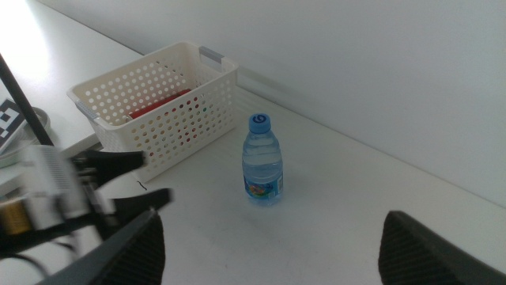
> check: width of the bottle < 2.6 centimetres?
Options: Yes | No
No
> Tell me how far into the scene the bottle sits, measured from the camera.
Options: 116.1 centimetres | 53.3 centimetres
53.3 centimetres
